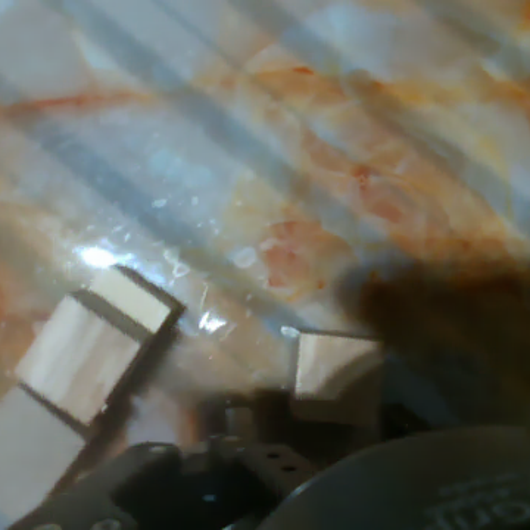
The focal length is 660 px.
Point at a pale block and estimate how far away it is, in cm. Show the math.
Location: (72, 367)
Endpoints: (50, 400), (105, 320)
Apparent size = sqrt((105 - 50)^2 + (400 - 320)^2) = 97 px
Real size: about 3.0 cm
Distance = focal length * real size / apparent size = 660 * 3.0 / 97 = 20.4 cm
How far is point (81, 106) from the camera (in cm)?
26.6
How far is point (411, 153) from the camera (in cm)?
26.2
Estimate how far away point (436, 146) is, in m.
0.261
